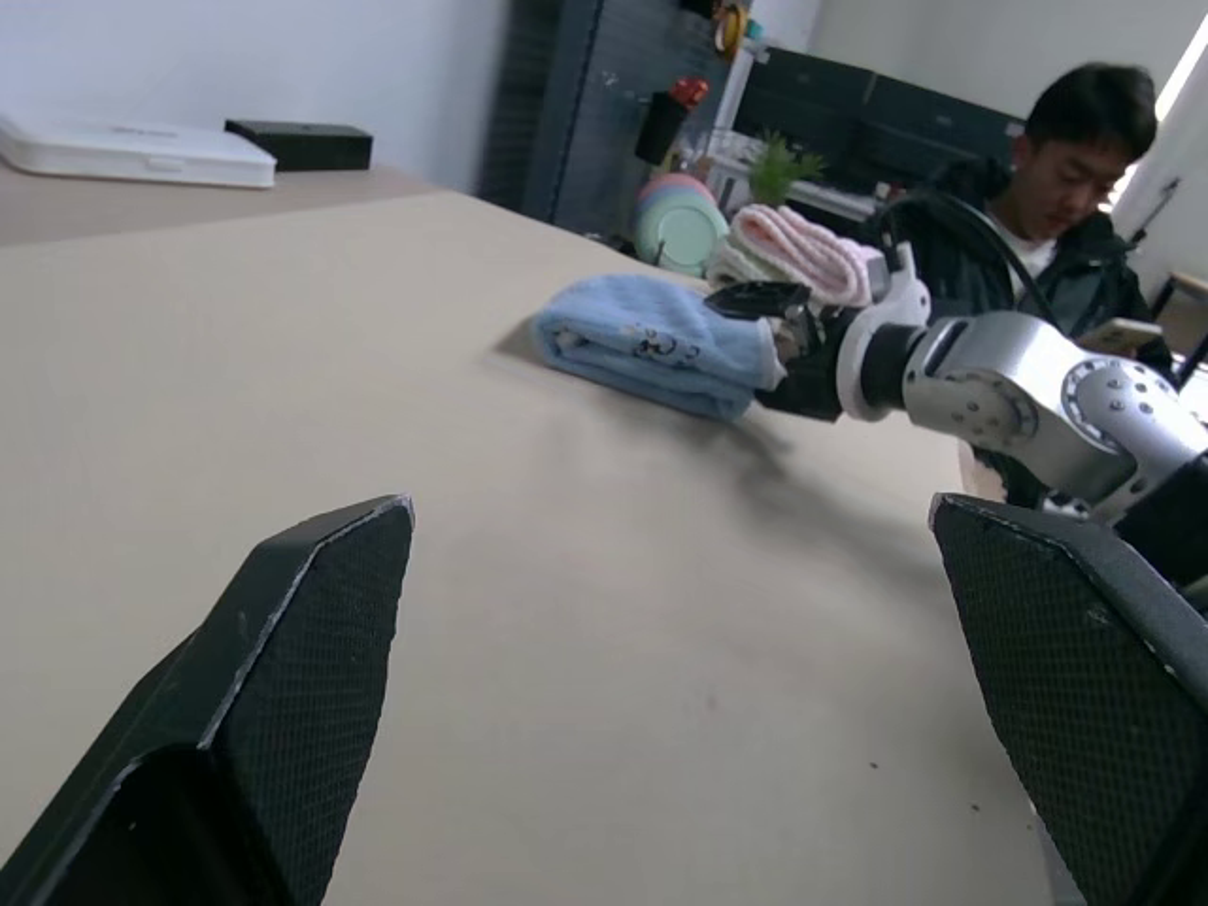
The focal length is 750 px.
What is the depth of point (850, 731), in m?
0.27
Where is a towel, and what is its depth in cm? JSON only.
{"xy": [644, 338], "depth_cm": 48.4}
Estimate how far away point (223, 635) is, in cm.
6.5
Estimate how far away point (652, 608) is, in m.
0.30
